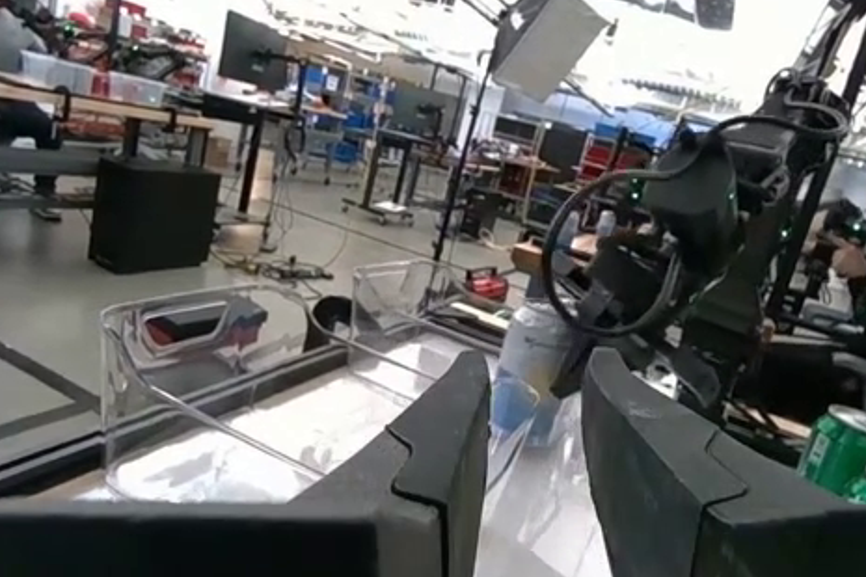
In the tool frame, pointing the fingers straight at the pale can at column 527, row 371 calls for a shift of 0.025 meters right and 0.194 meters down.
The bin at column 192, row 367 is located 0.430 meters from the end effector's fingertips.
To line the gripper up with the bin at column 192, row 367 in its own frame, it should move 0.237 meters left and 0.168 meters down.
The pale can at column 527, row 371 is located 0.411 meters from the end effector's fingertips.
